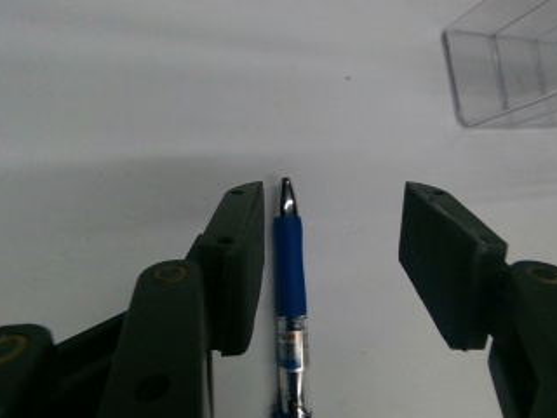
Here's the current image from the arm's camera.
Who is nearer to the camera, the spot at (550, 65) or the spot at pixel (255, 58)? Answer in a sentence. In this photo, of the spot at (550, 65) and the spot at pixel (255, 58), the one closer to the camera is the spot at pixel (255, 58).
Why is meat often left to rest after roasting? Resting helps the meat keep its juices when it is cut.
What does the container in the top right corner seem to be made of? It seems to be made of clear plastic.
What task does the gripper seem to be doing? It seems to be getting ready to pick up a pen.
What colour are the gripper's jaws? Black or very dark
